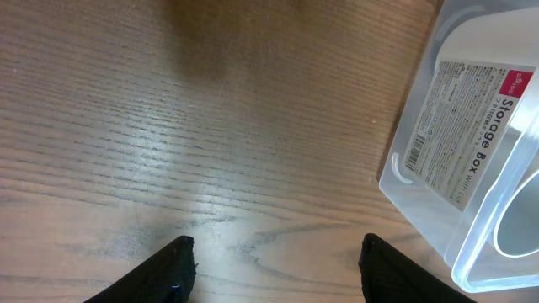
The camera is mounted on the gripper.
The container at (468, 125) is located five inches from the end effector's fingertips.
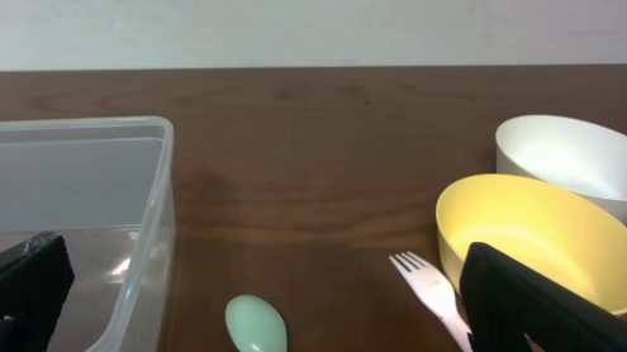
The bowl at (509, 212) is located twelve inches from the end effector's fingertips.
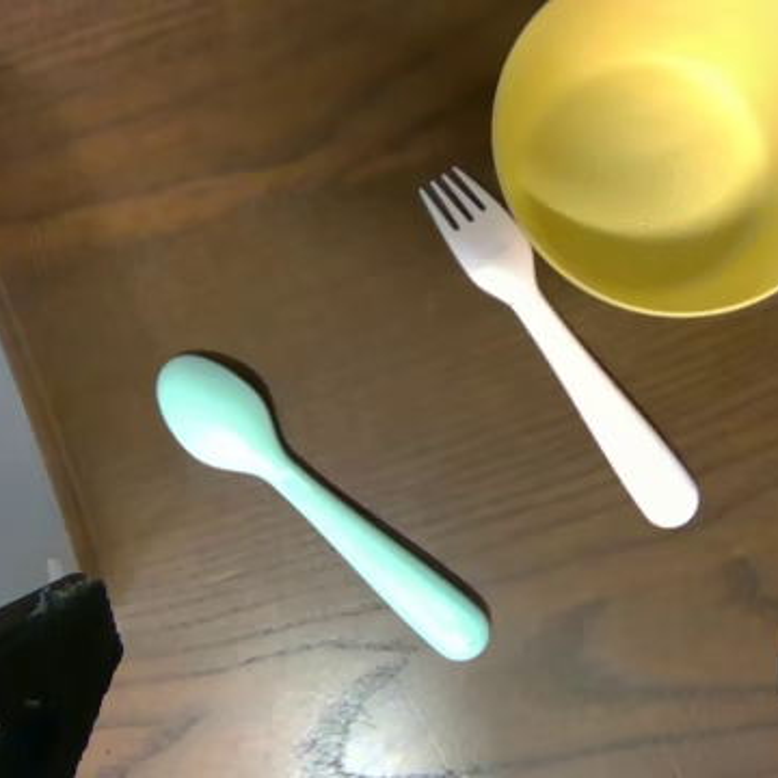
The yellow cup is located nine inches from the end effector's fingertips.
